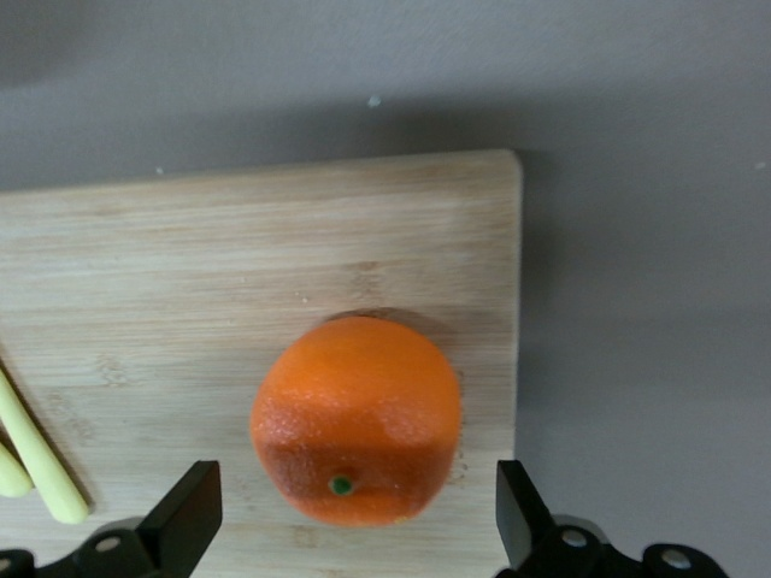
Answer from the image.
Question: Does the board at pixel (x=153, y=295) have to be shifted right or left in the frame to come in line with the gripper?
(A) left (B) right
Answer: B

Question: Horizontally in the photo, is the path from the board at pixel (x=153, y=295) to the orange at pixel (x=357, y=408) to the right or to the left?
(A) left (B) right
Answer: B

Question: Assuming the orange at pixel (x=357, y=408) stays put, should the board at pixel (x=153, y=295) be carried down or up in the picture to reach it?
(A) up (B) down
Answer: B

